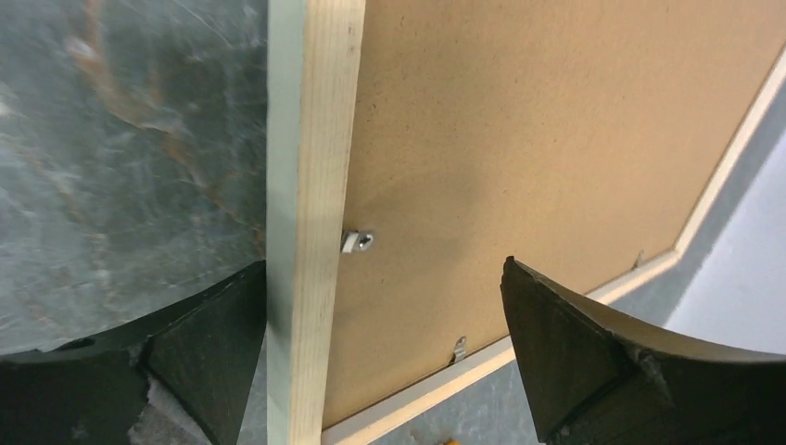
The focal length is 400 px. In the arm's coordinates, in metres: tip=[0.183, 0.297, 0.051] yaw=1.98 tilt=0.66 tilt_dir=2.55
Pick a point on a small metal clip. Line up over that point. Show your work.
Small metal clip: pixel (460, 352)
Spot straight below the gripper: (360, 244)
Gap right in the picture ≈ 0.067 m
Gap up in the picture ≈ -0.110 m
Picture right, in the arm's axes = (cos(yaw), sin(yaw)) = (cos(1.98), sin(1.98)) = (-0.398, 0.917)
Picture up, in the arm's axes = (-sin(yaw), cos(yaw)) = (-0.917, -0.398)
Move = gap right * picture right + gap up * picture up = 0.067 * (-0.398, 0.917) + (-0.110) * (-0.917, -0.398) = (0.074, 0.105) m
New position = tip + move = (0.183, 0.297) + (0.074, 0.105) = (0.257, 0.402) m
Distance to move = sqrt(0.074^2 + 0.105^2) = 0.128 m
Lined up before the move (within 0.02 m)? 0.128 >= 0.02, so no
